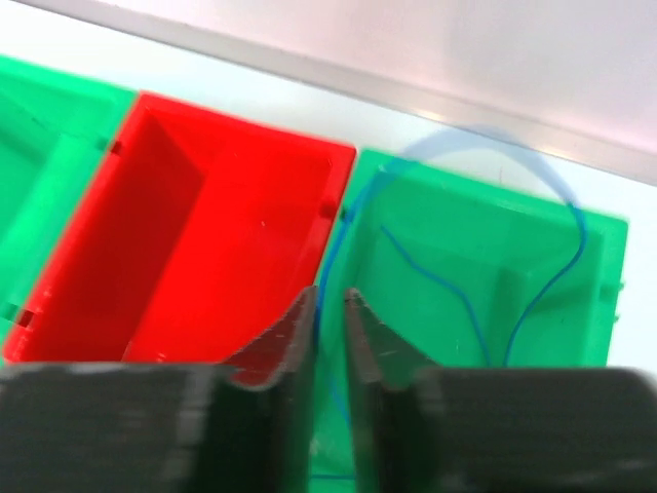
Looking through the camera, the surface at x=454, y=196 is about 18.6 cm away.
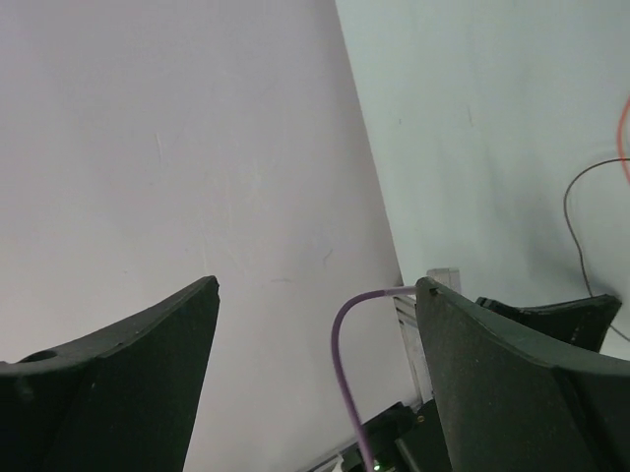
Looking through the camera, the surface at x=93, y=37 is about 53.5 cm away.
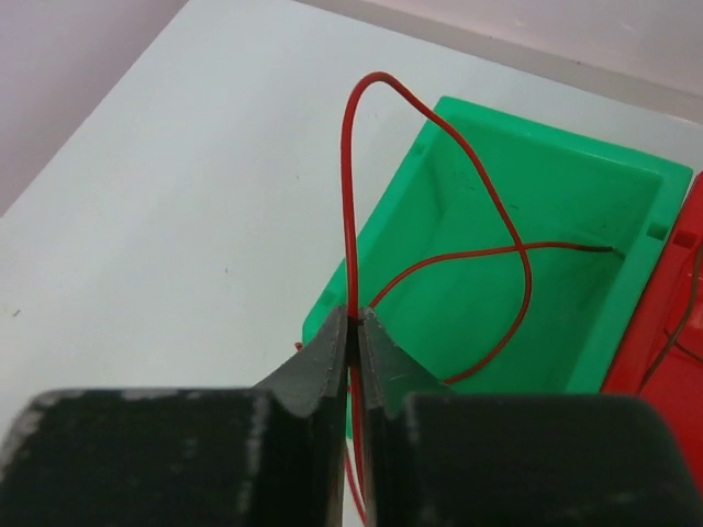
Looking through the camera, the surface at x=321, y=85 is about 36.4 cm away.
